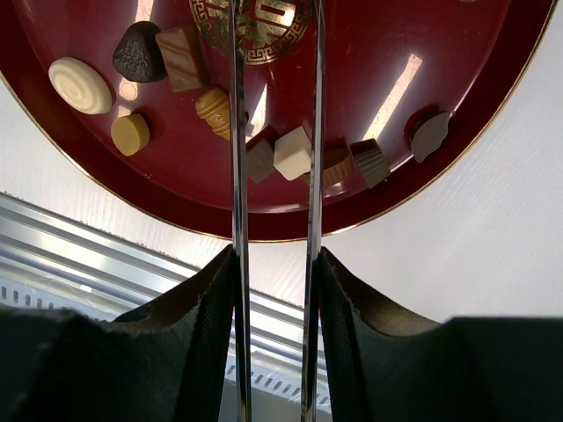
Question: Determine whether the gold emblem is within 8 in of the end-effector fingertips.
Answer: Yes.

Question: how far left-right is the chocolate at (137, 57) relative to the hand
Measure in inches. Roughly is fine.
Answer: From here, 3 in to the left.

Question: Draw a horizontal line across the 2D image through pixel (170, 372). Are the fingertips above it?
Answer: Yes.

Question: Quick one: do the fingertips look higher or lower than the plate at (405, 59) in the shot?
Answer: The fingertips are lower in the shot.

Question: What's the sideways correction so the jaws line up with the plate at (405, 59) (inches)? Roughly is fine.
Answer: Something like 3 in to the right.

